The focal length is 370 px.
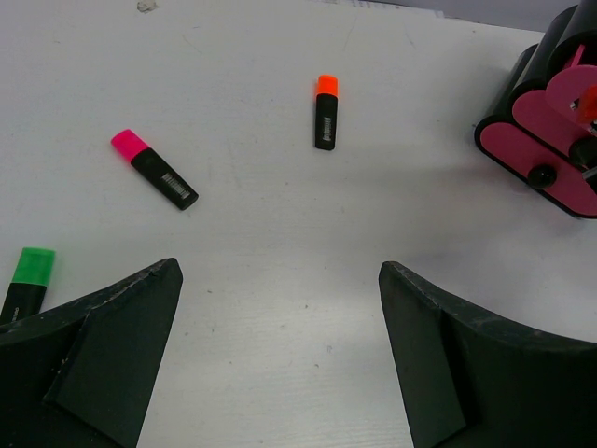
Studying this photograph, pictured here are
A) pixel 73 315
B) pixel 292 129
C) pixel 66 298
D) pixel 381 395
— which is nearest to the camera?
pixel 73 315

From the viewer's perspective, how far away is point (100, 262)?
33.7cm

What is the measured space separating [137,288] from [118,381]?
2.6 cm

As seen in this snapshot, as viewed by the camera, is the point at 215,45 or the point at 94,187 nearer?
the point at 94,187

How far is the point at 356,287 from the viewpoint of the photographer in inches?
14.93

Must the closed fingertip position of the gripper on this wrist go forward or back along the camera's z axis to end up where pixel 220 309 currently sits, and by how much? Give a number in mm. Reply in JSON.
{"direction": "forward", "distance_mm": 193}

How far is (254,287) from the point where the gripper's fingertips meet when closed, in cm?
21.5

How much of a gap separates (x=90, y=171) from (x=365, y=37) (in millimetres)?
418

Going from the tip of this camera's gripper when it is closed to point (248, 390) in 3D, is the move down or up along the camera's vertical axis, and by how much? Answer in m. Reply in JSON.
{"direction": "down", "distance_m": 0.127}

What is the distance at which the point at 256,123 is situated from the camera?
434mm

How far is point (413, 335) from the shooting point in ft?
0.36

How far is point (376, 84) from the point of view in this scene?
19.76 inches

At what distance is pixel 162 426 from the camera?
0.975 ft

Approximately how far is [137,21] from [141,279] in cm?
46.5

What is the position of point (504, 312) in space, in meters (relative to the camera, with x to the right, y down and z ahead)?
(0.237, 0.094, 0.403)

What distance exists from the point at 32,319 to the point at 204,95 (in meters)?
0.39

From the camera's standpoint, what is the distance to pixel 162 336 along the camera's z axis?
0.438 feet

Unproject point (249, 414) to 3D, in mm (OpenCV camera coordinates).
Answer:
(-36, 161, 313)

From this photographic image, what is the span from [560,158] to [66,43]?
1.962 feet

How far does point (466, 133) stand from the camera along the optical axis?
1.645ft

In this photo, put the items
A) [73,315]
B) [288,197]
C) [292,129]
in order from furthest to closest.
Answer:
[292,129] → [288,197] → [73,315]

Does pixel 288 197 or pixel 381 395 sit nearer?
pixel 381 395

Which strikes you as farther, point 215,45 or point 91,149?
point 215,45

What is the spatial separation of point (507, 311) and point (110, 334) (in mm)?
429

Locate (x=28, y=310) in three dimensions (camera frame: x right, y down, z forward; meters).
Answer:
(-0.217, 0.068, 0.298)

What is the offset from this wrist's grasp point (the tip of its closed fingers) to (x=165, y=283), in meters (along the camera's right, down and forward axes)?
(-0.041, 0.004, -0.014)

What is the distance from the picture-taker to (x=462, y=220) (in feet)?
1.45
